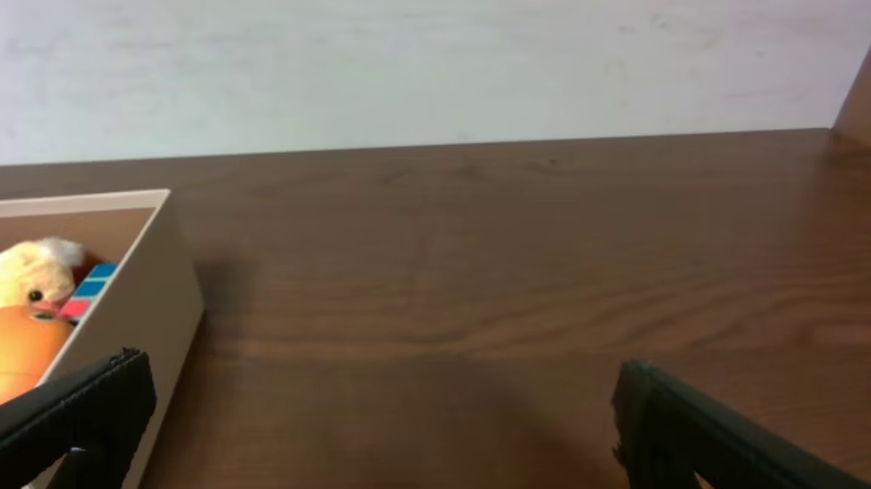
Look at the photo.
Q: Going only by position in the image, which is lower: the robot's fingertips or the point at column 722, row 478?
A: the point at column 722, row 478
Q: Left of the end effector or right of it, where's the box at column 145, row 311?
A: left
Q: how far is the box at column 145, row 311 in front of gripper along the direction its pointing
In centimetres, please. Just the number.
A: 15.2
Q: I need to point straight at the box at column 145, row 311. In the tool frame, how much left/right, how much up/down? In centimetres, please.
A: left 13.0, down 9.2
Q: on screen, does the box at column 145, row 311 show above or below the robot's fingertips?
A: above
